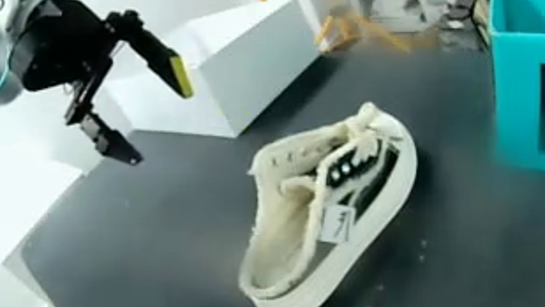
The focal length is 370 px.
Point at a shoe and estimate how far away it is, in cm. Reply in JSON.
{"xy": [334, 182], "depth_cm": 32.5}
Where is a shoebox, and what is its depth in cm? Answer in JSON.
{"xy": [244, 53], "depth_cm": 59.2}
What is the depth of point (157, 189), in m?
0.60
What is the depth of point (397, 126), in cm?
37.2
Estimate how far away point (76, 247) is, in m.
0.57
